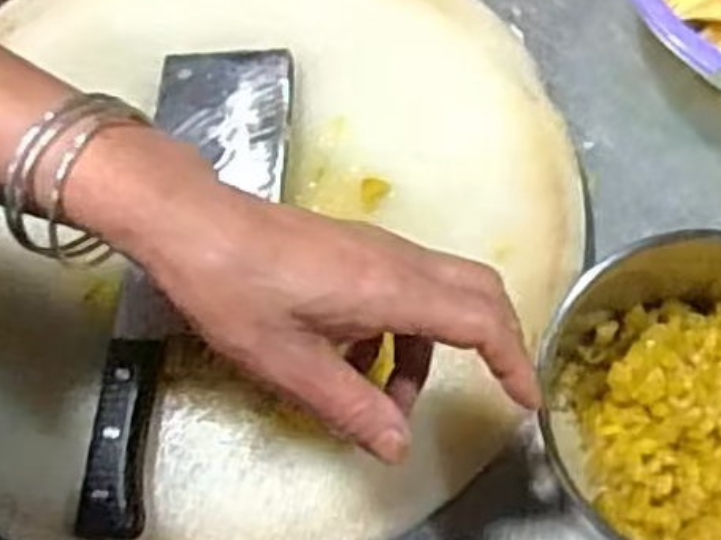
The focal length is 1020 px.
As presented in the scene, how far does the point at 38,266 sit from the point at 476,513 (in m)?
0.273

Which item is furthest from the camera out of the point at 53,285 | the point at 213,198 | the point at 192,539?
the point at 53,285

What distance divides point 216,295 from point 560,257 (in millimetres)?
250

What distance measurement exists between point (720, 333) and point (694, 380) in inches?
1.11

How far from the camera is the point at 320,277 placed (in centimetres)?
34.9

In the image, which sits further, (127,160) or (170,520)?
(170,520)

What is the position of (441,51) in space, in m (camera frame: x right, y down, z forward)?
(0.048, -0.130, 0.602)

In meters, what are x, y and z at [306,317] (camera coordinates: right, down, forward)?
(-0.018, 0.016, 0.350)

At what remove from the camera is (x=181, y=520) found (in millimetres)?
514

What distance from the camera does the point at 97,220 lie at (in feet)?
1.161

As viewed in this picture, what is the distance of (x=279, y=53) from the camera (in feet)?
1.971

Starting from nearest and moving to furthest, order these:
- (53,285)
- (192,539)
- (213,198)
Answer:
(213,198), (192,539), (53,285)

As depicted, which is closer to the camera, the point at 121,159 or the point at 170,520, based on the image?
the point at 121,159

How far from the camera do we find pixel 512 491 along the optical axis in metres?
0.536

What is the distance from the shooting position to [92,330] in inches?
22.00

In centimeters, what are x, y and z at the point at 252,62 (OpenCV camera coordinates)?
(-6.1, -12.0, 60.1)

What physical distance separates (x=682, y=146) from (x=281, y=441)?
0.293 meters

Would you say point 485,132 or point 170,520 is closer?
point 170,520

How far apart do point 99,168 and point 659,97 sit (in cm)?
38.1

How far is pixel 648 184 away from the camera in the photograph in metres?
0.594

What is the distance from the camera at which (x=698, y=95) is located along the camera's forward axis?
610 mm

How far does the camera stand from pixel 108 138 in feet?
1.186

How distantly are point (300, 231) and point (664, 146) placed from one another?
32.4 cm
